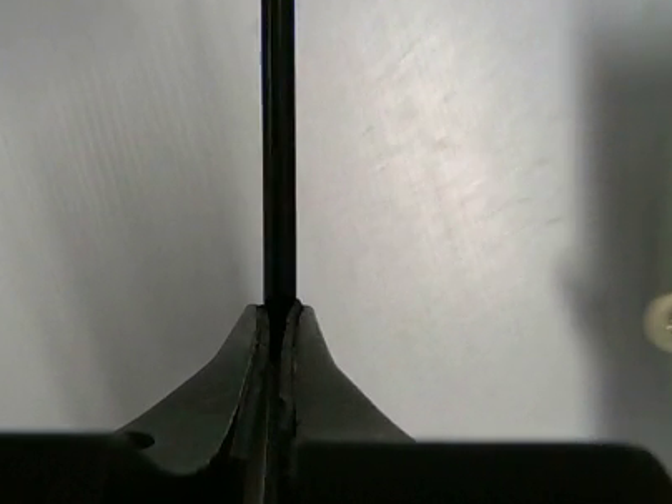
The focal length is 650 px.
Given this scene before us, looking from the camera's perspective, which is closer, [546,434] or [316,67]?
[316,67]

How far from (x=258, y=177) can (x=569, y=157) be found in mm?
125

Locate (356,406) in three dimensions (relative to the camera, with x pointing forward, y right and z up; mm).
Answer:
(89, 3, -21)

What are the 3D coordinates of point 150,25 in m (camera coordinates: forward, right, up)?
(0.252, -0.073, 0.089)

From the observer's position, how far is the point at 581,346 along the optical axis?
0.27 meters

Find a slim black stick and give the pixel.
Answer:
(276, 88)

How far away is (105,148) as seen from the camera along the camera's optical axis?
0.842ft

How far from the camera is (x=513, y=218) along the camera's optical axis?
266 millimetres

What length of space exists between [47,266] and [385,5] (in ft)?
0.56

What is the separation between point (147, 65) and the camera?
254mm

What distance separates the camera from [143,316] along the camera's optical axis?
0.27m

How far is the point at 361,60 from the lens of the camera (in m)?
0.26

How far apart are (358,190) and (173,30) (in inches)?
3.78

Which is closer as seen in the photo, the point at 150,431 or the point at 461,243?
the point at 150,431

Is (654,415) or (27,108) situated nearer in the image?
(27,108)

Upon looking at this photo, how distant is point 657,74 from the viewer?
261 millimetres

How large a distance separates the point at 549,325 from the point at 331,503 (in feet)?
0.84

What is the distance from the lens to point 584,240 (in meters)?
0.27
